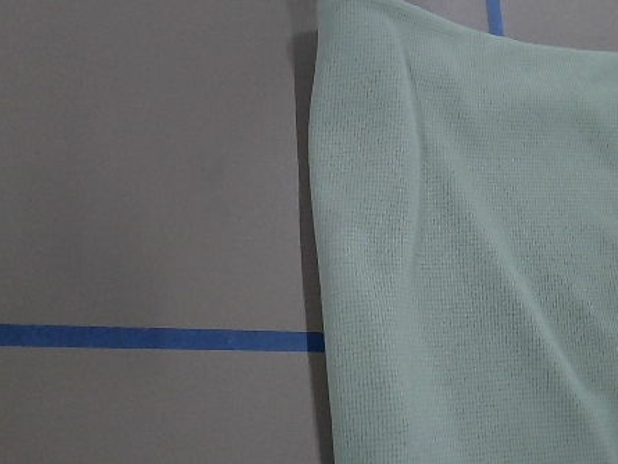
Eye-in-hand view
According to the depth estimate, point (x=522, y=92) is 40.0 centimetres from the camera.
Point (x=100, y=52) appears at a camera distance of 34.2 centimetres.
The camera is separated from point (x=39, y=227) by 30.6 centimetres.
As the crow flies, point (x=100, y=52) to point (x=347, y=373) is 20.9 centimetres.
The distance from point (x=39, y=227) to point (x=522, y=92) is 28.8 centimetres.
